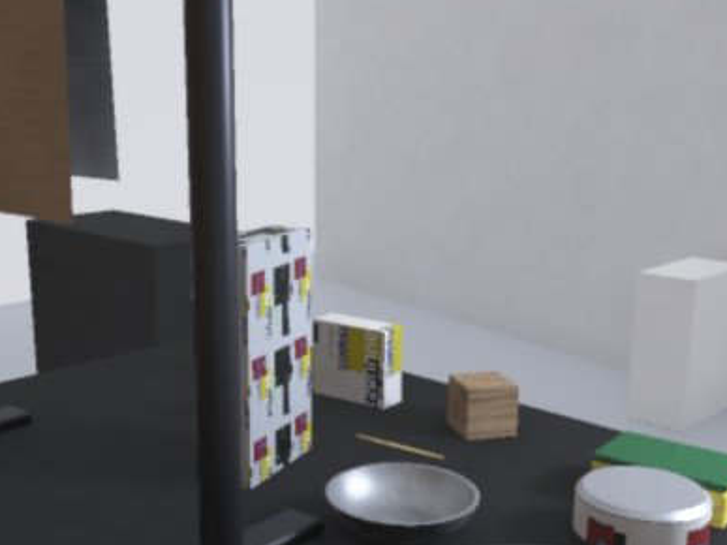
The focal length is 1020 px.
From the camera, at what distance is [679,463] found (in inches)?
28.48

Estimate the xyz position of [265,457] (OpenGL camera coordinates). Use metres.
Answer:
(-0.074, -0.139, -0.757)

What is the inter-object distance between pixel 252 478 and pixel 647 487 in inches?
10.87

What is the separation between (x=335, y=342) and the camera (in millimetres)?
946

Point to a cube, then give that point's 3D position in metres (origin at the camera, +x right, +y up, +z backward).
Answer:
[481, 404], at (0.098, -0.110, -0.848)

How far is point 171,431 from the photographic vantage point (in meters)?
0.860

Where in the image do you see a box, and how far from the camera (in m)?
(357, 359), 0.934 m

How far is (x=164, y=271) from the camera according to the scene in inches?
88.87

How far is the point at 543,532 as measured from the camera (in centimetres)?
68.2

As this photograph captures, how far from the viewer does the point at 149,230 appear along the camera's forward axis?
2442 mm

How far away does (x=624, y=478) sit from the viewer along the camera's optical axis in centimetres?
68.8

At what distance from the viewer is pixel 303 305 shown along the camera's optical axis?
2.591ft

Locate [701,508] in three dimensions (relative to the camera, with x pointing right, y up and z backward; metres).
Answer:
(0.212, -0.148, -0.646)
